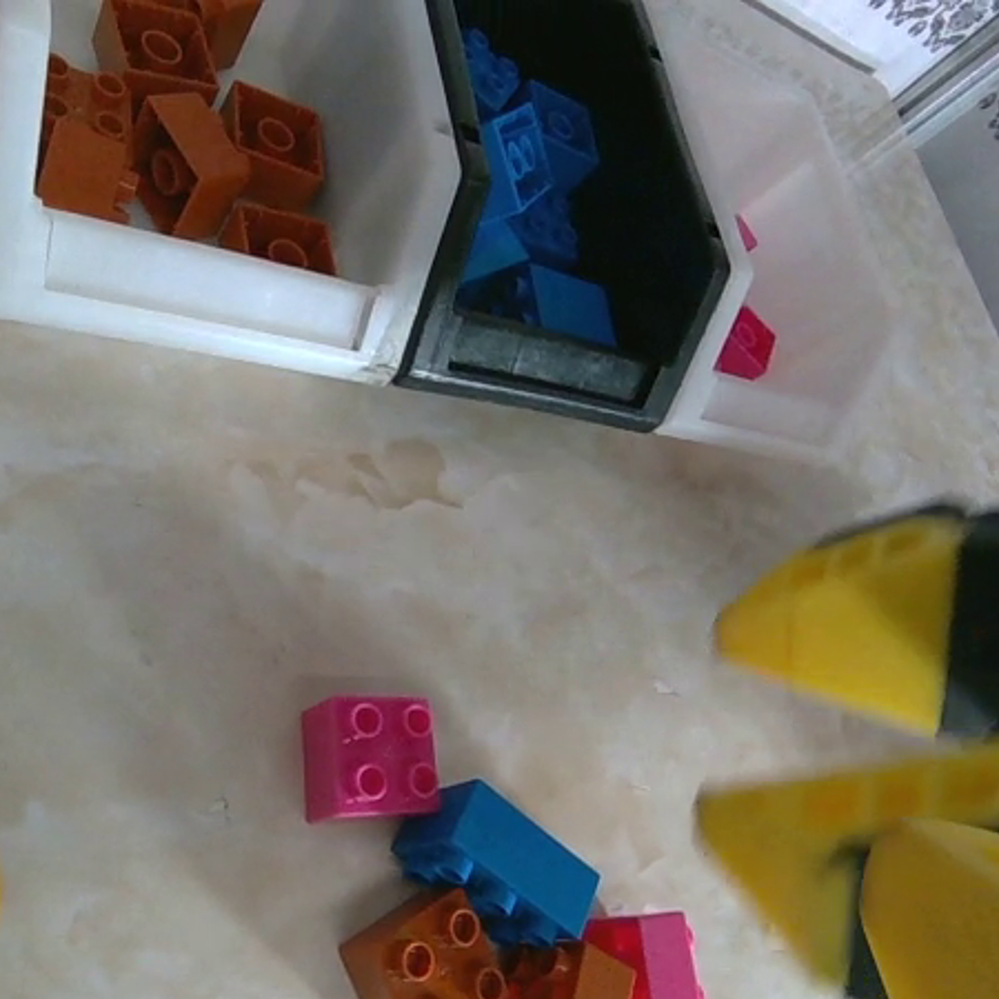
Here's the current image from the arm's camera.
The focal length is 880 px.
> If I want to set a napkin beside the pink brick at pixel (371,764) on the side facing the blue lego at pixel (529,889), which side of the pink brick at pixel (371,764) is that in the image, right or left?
right
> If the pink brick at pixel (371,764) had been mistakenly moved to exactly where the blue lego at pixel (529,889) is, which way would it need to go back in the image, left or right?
left
